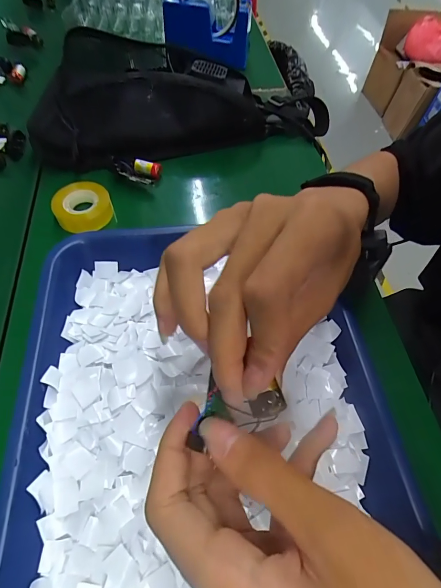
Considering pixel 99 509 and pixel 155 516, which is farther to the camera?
pixel 99 509

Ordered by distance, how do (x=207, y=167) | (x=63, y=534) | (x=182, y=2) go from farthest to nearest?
(x=182, y=2) > (x=207, y=167) > (x=63, y=534)

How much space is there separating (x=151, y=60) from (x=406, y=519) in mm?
527

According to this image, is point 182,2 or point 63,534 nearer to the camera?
point 63,534

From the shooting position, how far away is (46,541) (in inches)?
7.75

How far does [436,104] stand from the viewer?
1.604m

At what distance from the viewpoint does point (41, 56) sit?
21.49 inches

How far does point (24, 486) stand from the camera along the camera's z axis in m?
0.199

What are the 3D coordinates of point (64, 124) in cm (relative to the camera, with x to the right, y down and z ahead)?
(-17.2, -18.6, 36.2)

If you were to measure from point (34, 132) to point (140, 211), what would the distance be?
0.135 meters

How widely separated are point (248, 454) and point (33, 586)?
0.536 feet

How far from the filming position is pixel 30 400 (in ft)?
0.725

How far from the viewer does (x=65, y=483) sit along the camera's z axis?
206 mm

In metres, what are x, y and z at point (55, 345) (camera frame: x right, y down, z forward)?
(-0.127, 0.039, 0.253)

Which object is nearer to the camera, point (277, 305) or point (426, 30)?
point (277, 305)

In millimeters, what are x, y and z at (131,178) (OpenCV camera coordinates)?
(-99, -129, 369)

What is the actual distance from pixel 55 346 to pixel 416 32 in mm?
2507

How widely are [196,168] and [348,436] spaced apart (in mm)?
352

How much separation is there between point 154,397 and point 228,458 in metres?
0.109

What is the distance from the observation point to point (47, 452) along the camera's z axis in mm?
213

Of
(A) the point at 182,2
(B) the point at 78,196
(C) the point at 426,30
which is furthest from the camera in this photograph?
(C) the point at 426,30

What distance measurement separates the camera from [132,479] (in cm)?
21.3

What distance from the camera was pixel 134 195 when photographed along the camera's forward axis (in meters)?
0.382
